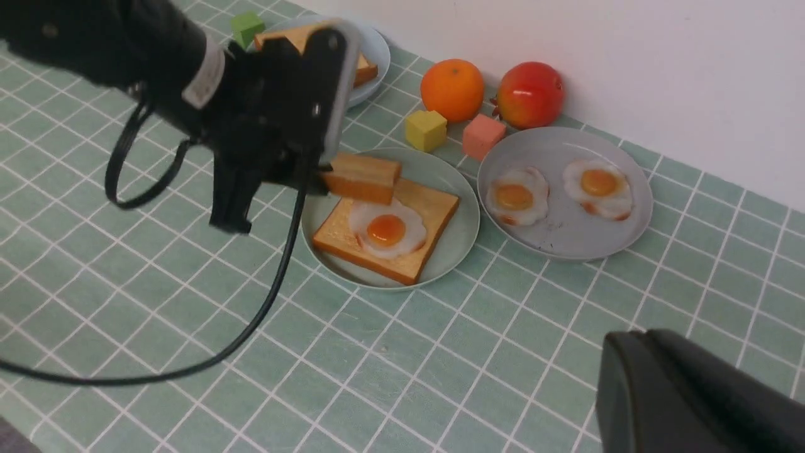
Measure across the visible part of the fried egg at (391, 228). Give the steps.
Physical size ≈ 7.3 cm
Opposite edges: (352, 232), (424, 226)
Apparent size = √((424 - 352)² + (232 - 226)²) = 72 px
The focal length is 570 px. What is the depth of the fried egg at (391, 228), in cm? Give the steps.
Distance = focal length · physical size / apparent size = 570 · 7.3 / 72 = 57.8 cm
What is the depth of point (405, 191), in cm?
61.1
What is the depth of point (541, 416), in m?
0.49
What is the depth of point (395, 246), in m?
0.56
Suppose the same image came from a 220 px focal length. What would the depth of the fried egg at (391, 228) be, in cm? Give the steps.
Distance = focal length · physical size / apparent size = 220 · 7.3 / 72 = 22.3 cm
